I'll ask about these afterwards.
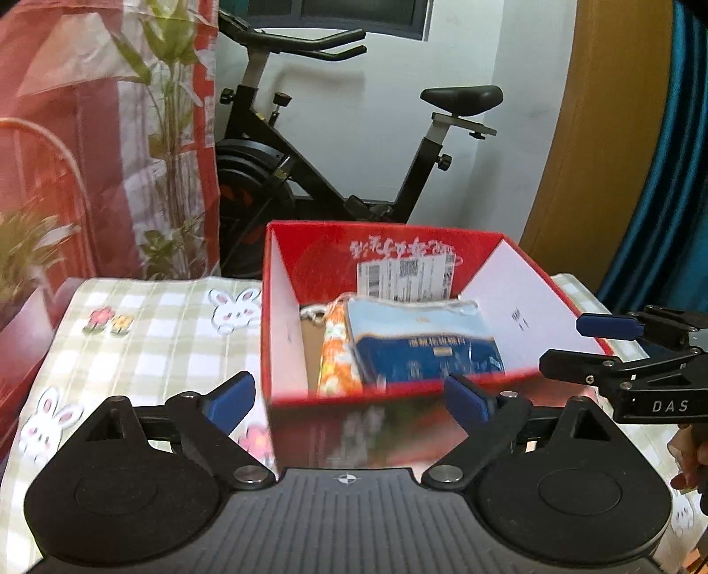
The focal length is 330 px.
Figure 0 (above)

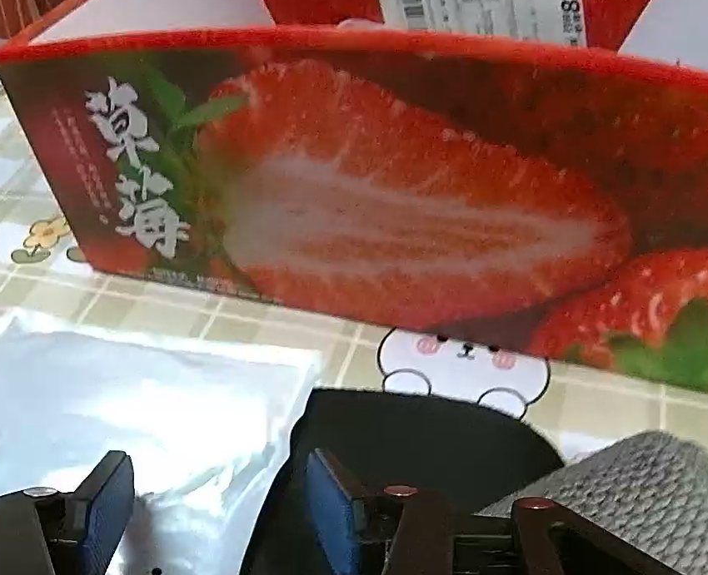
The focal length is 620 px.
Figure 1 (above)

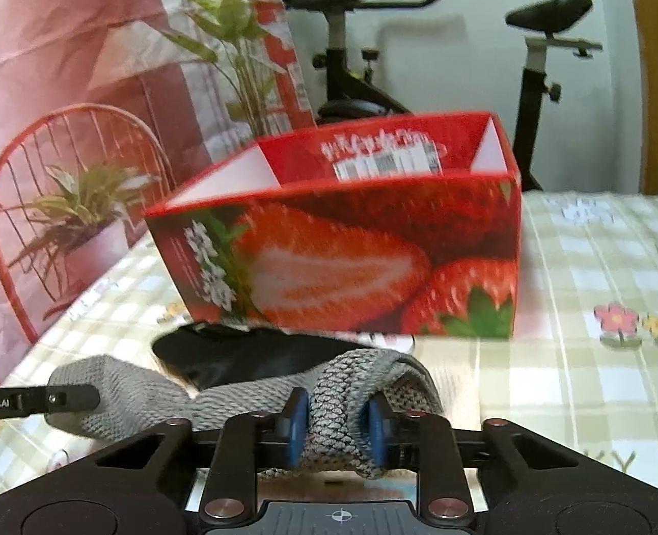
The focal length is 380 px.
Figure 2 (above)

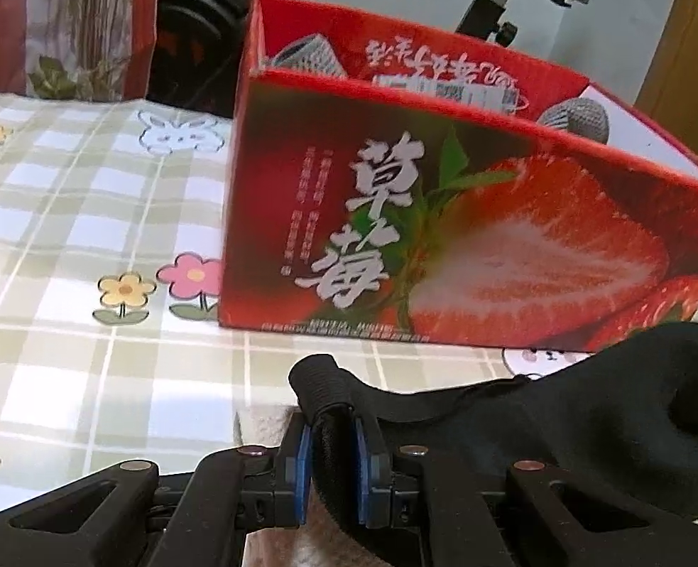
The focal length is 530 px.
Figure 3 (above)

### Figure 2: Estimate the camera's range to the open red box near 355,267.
10.6in

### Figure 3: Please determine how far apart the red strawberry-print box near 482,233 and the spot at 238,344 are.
5.0in

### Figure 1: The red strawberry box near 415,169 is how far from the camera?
7.7in

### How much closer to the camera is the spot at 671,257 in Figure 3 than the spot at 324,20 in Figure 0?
27.1in

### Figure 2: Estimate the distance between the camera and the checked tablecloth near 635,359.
7.9in

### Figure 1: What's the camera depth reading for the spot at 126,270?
11.5in

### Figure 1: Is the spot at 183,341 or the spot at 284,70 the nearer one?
the spot at 284,70

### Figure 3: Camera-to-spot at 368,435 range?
4.7in

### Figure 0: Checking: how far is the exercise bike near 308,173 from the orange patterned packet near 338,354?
31.0in

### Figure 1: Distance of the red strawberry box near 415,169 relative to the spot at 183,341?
5.2in

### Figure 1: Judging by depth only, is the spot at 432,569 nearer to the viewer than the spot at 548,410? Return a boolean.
true

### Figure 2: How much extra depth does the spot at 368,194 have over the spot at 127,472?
7.0in

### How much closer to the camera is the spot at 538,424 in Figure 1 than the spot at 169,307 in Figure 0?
7.1in

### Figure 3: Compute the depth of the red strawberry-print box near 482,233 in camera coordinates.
9.4in

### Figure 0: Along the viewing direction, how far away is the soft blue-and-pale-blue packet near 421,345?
12.4in

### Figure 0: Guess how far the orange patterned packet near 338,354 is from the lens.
13.2in

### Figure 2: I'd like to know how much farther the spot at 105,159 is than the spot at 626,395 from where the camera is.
17.1in

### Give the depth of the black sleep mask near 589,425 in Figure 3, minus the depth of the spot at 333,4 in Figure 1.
-7.9in

